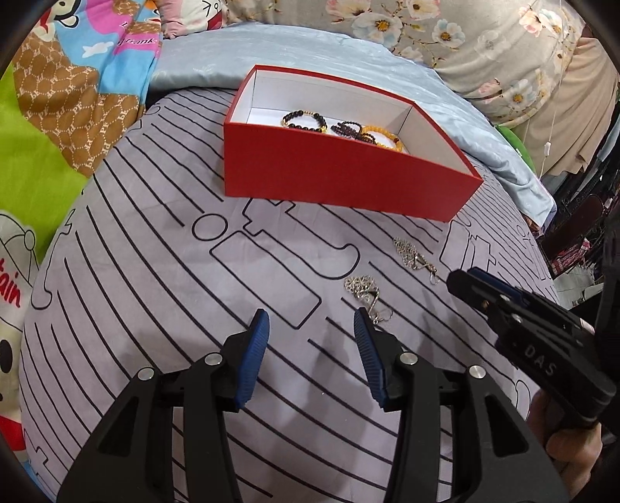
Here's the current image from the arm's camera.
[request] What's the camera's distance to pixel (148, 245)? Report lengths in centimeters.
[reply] Approx. 13.8 cm.
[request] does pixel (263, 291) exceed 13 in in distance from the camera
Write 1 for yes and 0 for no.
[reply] 0
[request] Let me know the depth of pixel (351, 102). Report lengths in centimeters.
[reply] Approx. 27.8 cm.
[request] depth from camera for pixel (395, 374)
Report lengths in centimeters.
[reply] Approx. 7.2 cm.
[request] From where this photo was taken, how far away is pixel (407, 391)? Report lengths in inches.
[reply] Approx. 2.5 in.
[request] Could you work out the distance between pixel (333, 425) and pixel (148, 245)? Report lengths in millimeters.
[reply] Approx. 165 mm.
